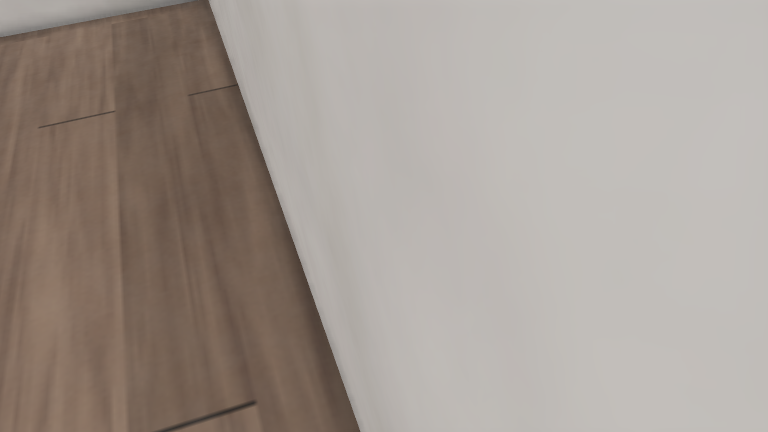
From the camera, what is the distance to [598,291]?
129 millimetres

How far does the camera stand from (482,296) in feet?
0.651

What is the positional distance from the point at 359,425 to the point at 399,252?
0.456 metres

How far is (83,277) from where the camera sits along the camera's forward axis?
0.921m

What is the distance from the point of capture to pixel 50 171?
1129 millimetres

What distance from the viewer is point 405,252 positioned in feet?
0.924

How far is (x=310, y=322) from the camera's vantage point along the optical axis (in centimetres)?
82.9

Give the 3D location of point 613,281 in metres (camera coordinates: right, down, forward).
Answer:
(0.043, 0.012, 0.123)

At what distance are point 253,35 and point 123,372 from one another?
16.71 inches

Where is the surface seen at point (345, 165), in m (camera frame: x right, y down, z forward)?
(-0.021, -0.028, 0.369)

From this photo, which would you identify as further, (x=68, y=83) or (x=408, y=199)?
(x=68, y=83)

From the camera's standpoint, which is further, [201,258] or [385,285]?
[201,258]

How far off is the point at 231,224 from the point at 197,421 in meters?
0.336

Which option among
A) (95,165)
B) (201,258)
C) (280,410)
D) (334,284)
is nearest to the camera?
(334,284)

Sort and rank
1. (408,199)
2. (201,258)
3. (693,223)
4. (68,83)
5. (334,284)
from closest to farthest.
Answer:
(693,223) → (408,199) → (334,284) → (201,258) → (68,83)

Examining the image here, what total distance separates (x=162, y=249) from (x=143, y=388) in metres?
0.244

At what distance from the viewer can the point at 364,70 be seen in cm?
26.8

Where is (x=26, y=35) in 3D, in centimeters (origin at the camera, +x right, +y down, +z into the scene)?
(-85.7, -43.3, 158.5)

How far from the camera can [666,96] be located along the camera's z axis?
9.5cm

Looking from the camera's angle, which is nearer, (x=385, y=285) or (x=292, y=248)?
(x=385, y=285)

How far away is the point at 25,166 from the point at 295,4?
0.947 m

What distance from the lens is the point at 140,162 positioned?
1132 mm

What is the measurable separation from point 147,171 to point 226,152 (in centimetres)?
13.4
